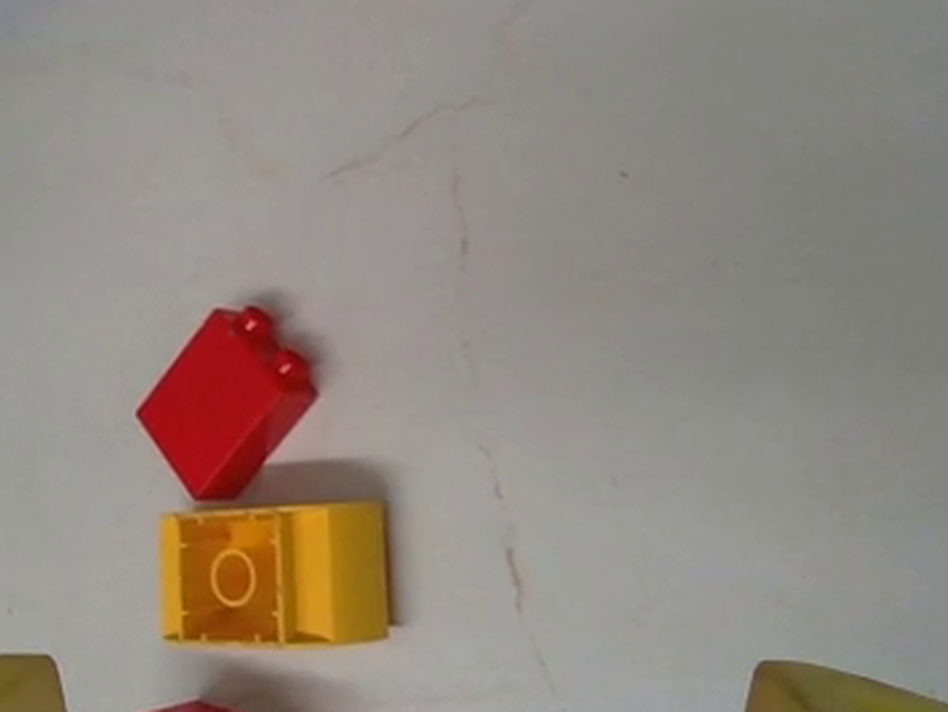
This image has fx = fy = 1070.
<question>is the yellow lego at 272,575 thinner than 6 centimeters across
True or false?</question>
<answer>true</answer>
